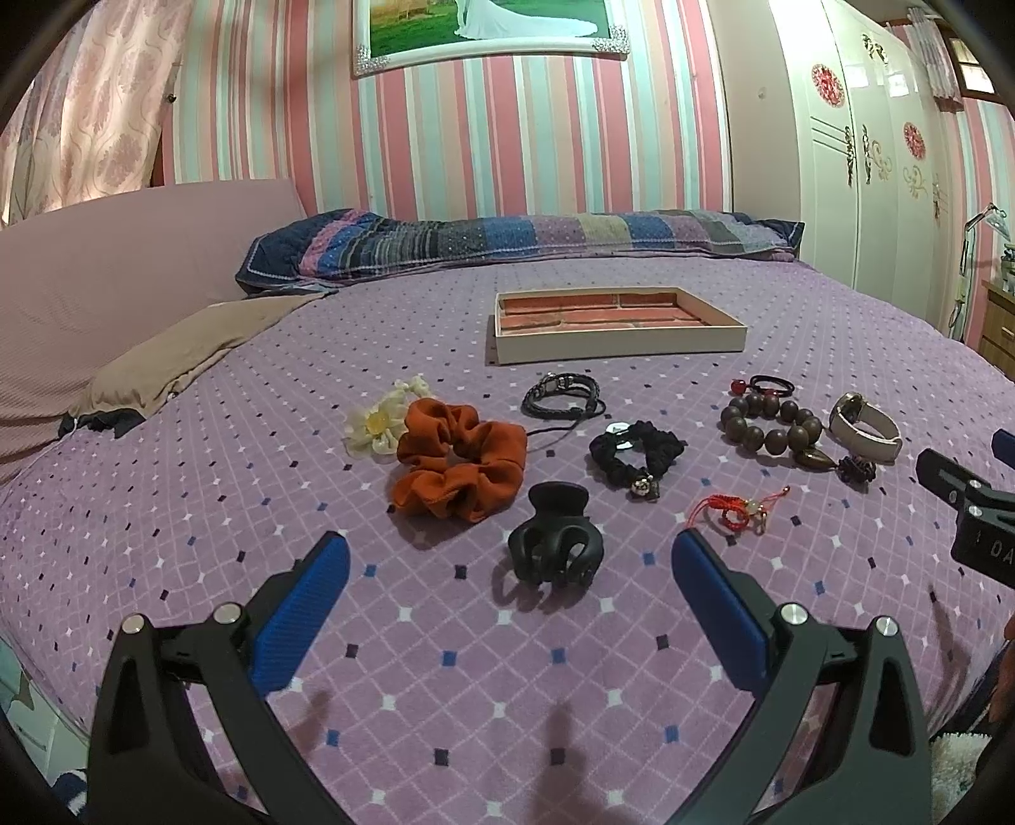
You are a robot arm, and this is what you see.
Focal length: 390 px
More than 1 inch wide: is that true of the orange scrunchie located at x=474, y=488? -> yes
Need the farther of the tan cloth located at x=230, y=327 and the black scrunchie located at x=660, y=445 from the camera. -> the tan cloth
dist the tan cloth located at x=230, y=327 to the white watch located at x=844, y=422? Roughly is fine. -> 43 inches
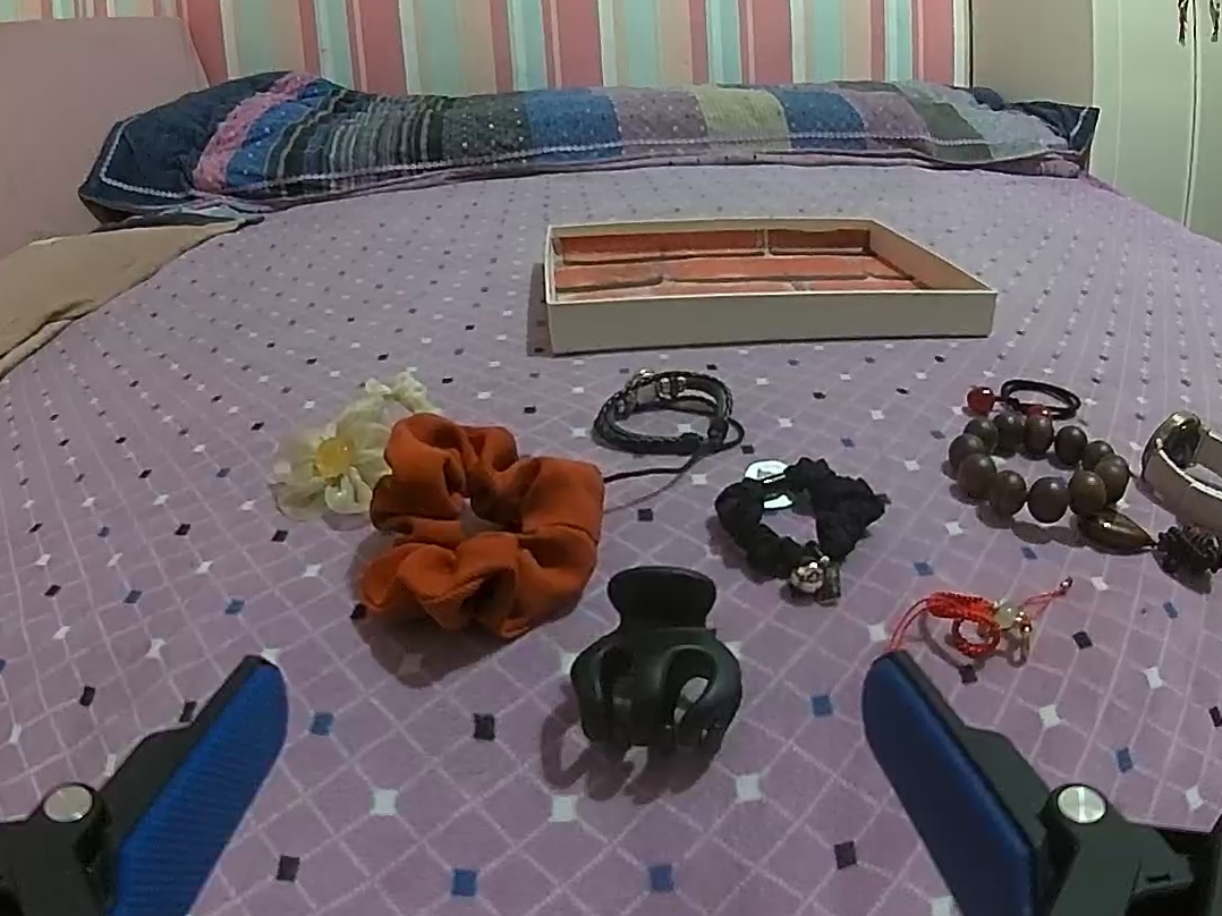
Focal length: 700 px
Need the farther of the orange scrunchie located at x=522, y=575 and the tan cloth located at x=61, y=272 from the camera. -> the tan cloth
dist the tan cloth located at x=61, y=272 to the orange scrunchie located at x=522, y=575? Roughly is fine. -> 36 inches
